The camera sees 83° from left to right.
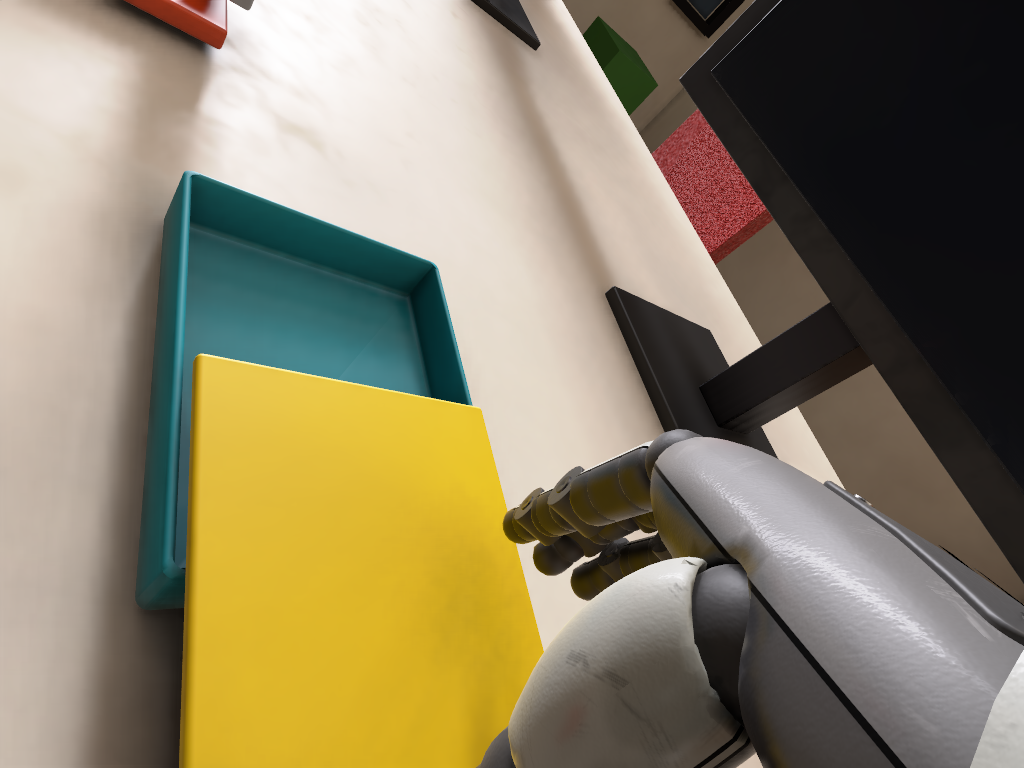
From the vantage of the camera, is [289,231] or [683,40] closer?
[289,231]

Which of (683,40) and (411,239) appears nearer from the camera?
(411,239)

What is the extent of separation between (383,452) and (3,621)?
0.344ft

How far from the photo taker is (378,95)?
42.4cm

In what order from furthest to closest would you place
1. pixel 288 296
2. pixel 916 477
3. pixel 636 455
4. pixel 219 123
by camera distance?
1. pixel 916 477
2. pixel 219 123
3. pixel 288 296
4. pixel 636 455

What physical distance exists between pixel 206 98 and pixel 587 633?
0.33 metres

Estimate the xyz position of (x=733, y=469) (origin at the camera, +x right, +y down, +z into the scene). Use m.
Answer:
(0.035, 0.013, 0.090)

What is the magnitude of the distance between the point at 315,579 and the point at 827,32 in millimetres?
534

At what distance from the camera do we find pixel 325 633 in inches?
6.07

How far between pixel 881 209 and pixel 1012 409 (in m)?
0.16

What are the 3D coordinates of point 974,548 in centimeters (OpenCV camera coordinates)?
(180.8, 64.3, 227.0)

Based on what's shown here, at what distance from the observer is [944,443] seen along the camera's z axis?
13.93 inches

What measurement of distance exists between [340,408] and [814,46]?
48.3 cm

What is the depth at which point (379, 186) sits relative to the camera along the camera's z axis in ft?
1.18

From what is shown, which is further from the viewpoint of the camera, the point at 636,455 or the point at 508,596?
the point at 508,596

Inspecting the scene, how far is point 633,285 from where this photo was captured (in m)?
0.55

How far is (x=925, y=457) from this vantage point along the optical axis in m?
2.44

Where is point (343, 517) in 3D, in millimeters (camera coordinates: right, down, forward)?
(-51, 41, 176)

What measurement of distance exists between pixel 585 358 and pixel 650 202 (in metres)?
0.43

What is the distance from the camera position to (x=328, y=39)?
0.42 meters

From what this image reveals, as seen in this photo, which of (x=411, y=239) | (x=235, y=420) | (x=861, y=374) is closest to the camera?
(x=235, y=420)

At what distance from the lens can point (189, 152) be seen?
27.0cm

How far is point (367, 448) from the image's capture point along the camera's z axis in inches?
7.73
